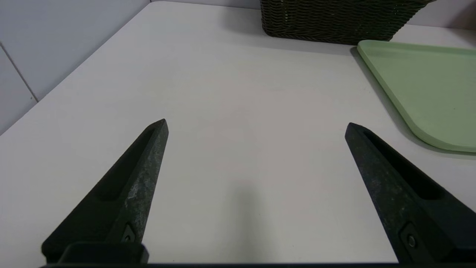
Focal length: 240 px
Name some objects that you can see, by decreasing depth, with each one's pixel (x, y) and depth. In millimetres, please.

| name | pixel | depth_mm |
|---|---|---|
| dark wicker basket | [349, 22] | 401 |
| green tray | [433, 88] | 342 |

